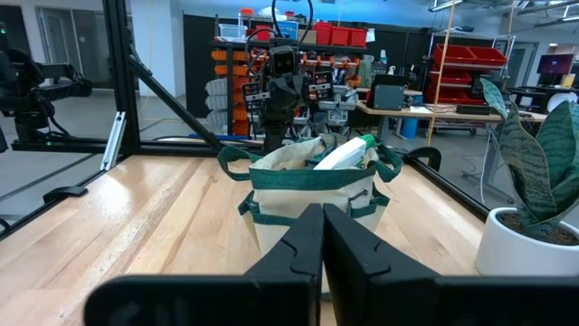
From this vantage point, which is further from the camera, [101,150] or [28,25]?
[28,25]

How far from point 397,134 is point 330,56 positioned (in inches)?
83.82

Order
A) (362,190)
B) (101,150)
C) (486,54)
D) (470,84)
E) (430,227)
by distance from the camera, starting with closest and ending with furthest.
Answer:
(362,190)
(430,227)
(101,150)
(470,84)
(486,54)

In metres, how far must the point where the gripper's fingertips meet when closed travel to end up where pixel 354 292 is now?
0.044

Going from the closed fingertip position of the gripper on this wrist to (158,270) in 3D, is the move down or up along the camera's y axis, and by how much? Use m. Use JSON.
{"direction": "down", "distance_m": 0.105}

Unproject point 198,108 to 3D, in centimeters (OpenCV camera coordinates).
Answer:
(-131.2, -82.2, 418.4)

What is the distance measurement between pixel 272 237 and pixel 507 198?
3.112 meters

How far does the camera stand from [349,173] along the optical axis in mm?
279

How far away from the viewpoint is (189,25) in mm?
3943

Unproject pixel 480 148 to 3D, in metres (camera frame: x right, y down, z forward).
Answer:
(2.698, -0.240, 4.133)

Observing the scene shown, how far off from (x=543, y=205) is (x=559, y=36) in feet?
19.472

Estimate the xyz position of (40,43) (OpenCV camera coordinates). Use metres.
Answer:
(-3.762, -1.846, 4.371)

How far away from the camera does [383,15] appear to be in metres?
4.153

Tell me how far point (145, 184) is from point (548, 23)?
238.12 inches

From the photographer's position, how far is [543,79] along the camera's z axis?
4.143m

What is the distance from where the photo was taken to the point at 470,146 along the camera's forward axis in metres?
4.216

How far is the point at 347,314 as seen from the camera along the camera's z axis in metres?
0.073

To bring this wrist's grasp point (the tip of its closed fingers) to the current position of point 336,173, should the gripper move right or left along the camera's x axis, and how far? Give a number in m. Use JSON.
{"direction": "right", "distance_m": 0.032}

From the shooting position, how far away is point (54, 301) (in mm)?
295

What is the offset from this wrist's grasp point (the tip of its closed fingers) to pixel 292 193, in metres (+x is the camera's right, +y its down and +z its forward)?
(-0.009, 0.007, 0.160)

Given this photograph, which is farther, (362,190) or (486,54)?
(486,54)

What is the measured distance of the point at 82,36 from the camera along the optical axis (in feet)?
14.700

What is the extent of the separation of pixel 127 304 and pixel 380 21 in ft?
15.743

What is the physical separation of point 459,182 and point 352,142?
10.120 feet

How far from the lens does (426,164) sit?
2.451 feet

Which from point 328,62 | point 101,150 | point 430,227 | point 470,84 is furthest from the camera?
point 470,84

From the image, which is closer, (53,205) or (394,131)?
(53,205)
